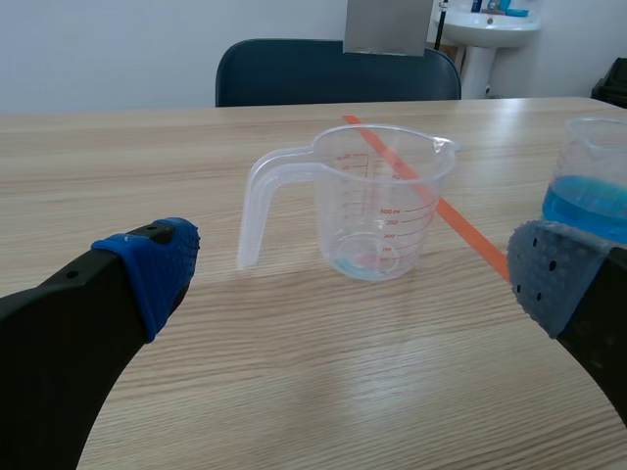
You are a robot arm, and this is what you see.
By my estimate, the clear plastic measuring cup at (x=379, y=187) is two hundred six millimetres from the camera.
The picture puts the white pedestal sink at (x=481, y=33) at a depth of one thousand five hundred ninety-seven millimetres.
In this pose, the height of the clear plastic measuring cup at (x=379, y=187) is eighty-five millimetres.
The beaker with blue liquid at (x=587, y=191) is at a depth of three hundred millimetres.
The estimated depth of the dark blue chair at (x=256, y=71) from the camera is six hundred twenty-two millimetres.
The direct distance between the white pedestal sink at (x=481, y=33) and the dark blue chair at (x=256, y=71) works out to one thousand three hundred eighty-eight millimetres.
